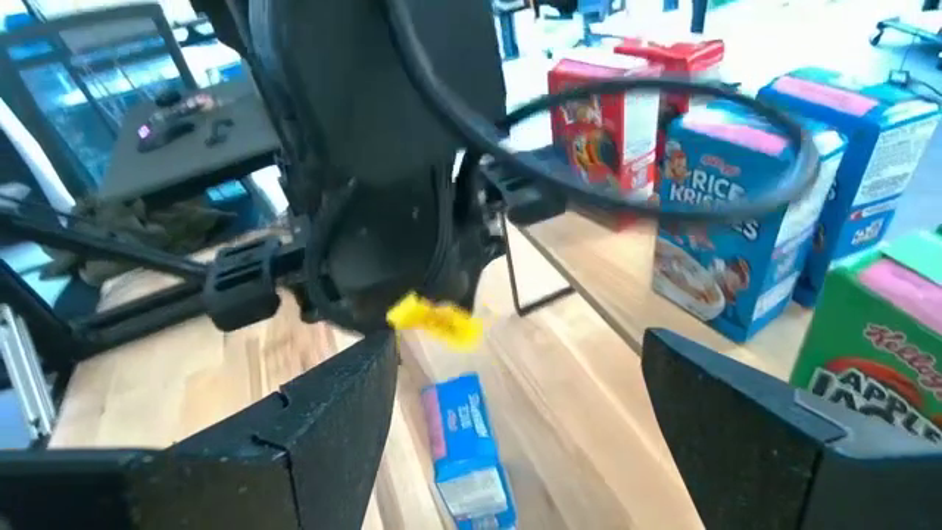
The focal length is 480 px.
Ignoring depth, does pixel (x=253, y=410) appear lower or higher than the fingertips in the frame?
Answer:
lower
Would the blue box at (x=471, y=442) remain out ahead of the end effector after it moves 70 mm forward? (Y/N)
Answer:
Y
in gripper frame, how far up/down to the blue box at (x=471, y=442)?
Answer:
down: 149 mm
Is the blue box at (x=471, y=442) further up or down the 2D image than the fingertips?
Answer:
down
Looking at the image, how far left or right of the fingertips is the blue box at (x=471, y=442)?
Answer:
left: 17 mm
